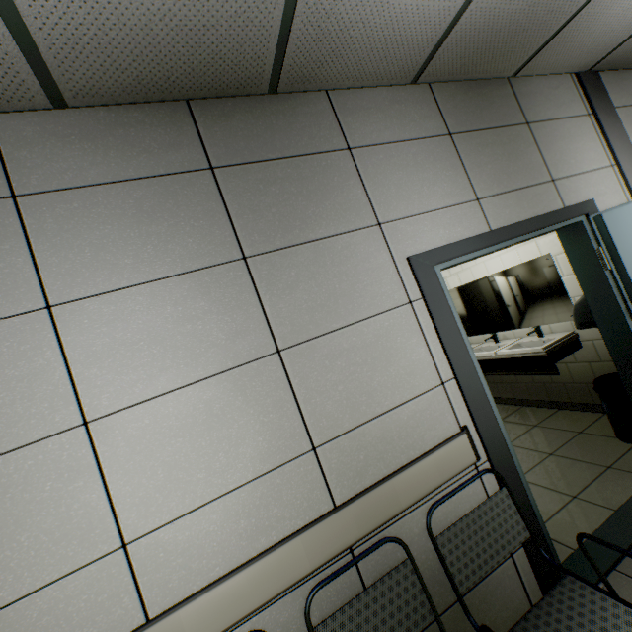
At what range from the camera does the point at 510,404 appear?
4668mm

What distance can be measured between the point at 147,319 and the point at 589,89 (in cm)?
394

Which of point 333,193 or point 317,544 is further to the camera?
point 333,193

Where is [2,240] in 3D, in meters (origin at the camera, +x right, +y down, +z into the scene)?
(-1.25, -0.30, 1.26)

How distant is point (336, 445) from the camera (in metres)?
1.53

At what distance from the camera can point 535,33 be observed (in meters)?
2.07

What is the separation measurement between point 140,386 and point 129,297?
383 mm

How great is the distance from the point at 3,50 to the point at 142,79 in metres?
0.46

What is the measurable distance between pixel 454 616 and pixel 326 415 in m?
1.18

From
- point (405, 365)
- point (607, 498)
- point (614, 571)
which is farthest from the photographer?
point (607, 498)

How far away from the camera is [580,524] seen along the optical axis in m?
2.29

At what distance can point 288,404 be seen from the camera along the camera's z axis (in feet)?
4.90

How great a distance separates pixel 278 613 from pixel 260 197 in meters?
1.89

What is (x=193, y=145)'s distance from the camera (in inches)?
62.1

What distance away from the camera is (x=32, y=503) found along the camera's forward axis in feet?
3.76

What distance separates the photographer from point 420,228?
1930 millimetres

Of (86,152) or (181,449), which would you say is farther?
(86,152)

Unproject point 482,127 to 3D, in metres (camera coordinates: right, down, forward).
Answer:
(1.20, -1.35, 2.27)

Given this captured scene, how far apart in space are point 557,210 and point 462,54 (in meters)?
1.27

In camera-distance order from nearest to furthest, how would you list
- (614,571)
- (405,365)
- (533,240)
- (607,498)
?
1. (405,365)
2. (614,571)
3. (607,498)
4. (533,240)

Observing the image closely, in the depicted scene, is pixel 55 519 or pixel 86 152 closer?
pixel 55 519

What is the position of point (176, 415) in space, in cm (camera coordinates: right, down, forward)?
(-59, 42, 134)

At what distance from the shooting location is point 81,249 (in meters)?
1.34
